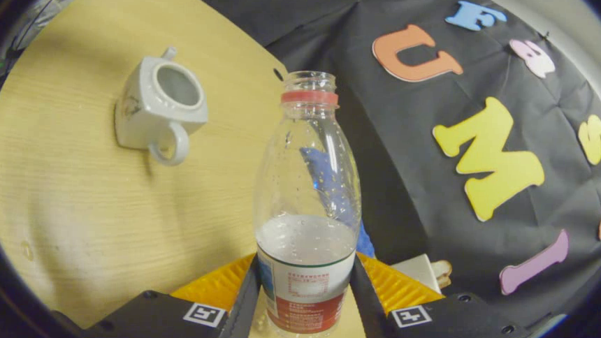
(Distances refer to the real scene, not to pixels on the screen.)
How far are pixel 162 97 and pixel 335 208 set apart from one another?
0.446 feet

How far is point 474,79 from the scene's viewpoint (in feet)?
1.998

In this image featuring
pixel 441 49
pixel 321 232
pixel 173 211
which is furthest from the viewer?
pixel 441 49

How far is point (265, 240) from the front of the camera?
11.6cm

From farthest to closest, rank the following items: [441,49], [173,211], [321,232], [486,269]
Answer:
[441,49]
[486,269]
[173,211]
[321,232]

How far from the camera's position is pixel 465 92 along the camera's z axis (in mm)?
621

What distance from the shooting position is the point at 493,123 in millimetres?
549

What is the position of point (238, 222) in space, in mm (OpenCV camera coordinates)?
(-62, 60, 219)

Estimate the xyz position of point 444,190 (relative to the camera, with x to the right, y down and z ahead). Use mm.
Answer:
(434, 69, 593)

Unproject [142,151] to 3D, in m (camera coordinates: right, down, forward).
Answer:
(-0.134, -0.018, 0.161)

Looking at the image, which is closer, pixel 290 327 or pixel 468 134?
pixel 290 327

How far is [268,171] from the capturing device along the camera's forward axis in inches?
4.55

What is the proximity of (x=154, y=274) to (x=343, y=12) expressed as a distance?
980mm

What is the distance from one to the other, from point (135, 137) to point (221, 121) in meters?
0.162

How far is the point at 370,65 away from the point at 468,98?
0.379 m

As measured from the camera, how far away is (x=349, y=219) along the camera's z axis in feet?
0.377

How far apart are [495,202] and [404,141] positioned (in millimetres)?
377

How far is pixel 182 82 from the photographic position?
0.163 meters

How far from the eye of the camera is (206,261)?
16.0 centimetres

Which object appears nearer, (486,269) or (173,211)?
(173,211)

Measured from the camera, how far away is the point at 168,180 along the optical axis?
17.4cm

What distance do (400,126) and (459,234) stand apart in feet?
1.427

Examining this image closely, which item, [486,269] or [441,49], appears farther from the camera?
[441,49]
